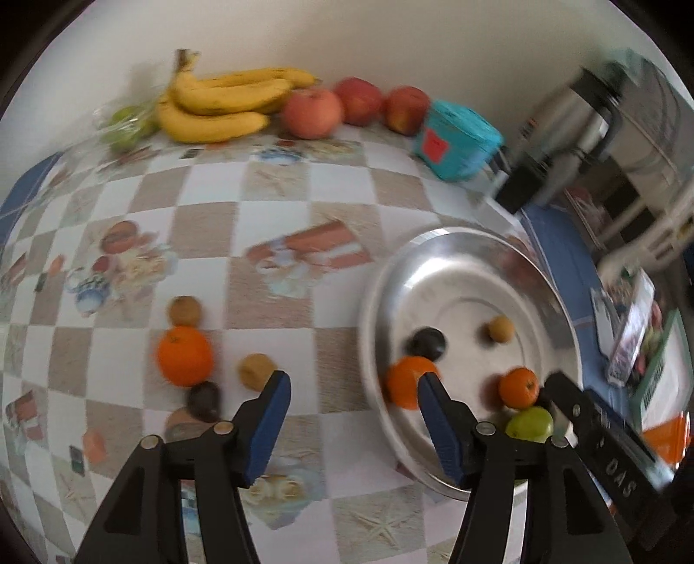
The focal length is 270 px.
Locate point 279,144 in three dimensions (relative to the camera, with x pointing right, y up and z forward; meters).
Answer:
(-0.085, 0.190, 0.265)

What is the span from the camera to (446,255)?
0.755 ft

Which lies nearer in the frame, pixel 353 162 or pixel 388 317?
pixel 388 317

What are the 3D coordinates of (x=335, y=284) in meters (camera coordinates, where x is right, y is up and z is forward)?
(-0.013, 0.017, 0.208)

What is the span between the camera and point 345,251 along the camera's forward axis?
0.729 ft

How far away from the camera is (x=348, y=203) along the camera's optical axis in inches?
9.62

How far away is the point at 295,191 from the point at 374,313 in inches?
5.93

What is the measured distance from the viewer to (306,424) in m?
0.164

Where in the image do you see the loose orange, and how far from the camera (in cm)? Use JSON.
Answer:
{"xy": [184, 356], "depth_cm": 13.4}

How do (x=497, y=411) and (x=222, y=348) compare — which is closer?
(x=222, y=348)

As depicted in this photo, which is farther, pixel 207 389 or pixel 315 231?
pixel 315 231

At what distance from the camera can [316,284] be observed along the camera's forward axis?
20.5 cm

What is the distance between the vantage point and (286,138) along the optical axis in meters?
0.273

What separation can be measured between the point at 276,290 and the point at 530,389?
8.61 inches

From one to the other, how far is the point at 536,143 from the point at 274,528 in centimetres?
55.0

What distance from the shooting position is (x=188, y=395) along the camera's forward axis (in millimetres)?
140

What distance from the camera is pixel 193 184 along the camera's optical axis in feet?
0.720

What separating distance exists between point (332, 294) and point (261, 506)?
16.6cm
